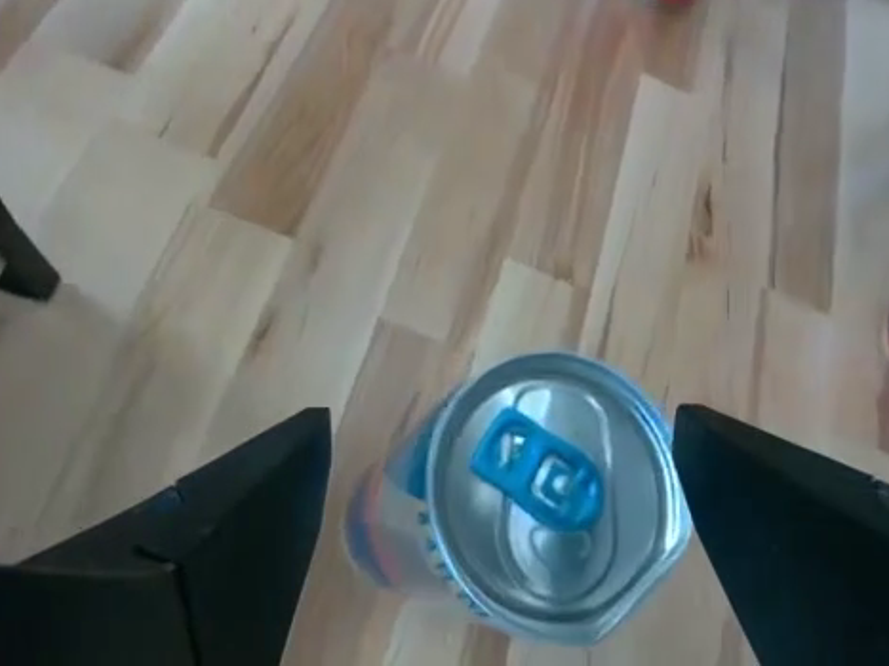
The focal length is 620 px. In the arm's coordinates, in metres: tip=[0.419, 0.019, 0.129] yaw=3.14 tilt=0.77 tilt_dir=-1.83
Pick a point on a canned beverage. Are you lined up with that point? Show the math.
Canned beverage: at (516, 516)
Going straight down, the gripper lands at: (500, 441)
Error right in the picture ≈ 0.003 m
Error up in the picture ≈ -0.013 m
Picture right, in the arm's axes = (cos(yaw), sin(yaw)) = (cos(3.14), sin(3.14)) = (-1.000, 0.002)
Picture up, in the arm's axes = (-sin(yaw), cos(yaw)) = (-0.002, -1.000)
Move = error right * picture right + error up * picture up = 0.003 * (-1.000, 0.002) + (-0.013) * (-0.002, -1.000) = (-0.003, 0.013) m
New position = tip + move = (0.419, 0.019) + (-0.003, 0.013) = (0.416, 0.032) m
Length of the move = sqrt((-0.003)^2 + 0.013^2) = 0.013 m
Lined up (within 0.02 m)? 0.013 < 0.02, so yes
